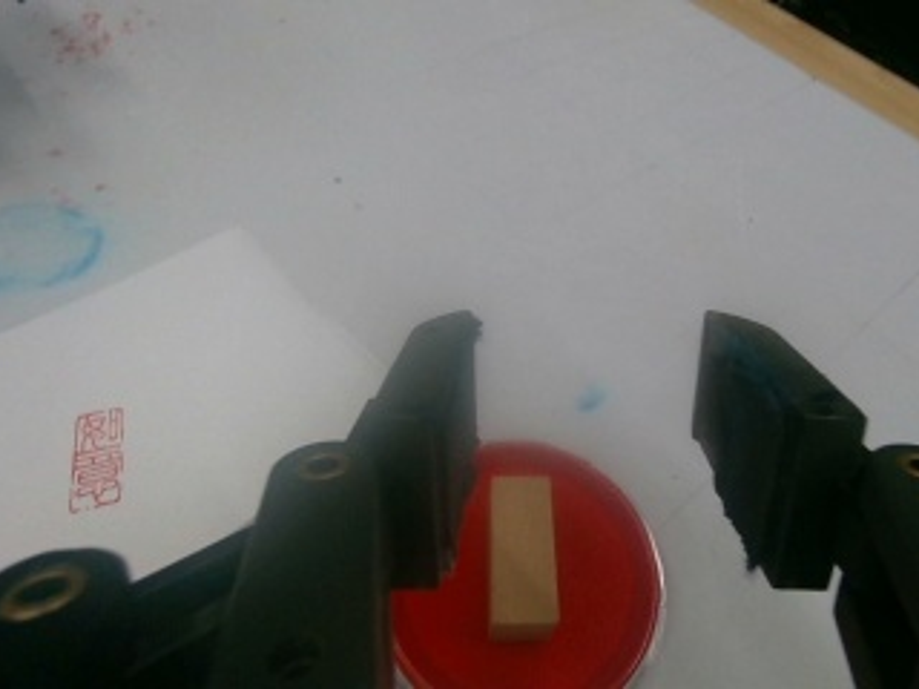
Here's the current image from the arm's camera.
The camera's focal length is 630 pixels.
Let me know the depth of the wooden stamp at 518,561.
The depth is 14.5cm.
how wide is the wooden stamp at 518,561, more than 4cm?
No.
